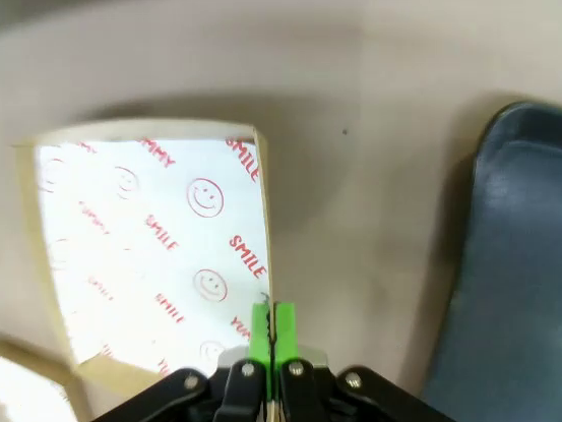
**Question:** Find the distance between the surface at (135, 185) and the camera.
**Answer:** It's about 16.2 centimetres away.

**Question:** The surface at (376, 379) is how far from the camera?
**Answer:** About 9.4 centimetres from the camera.

**Question:** Next: the surface at (421, 2) or the surface at (138, 105), which is closer to the camera?
**Answer:** The surface at (421, 2), it seems.

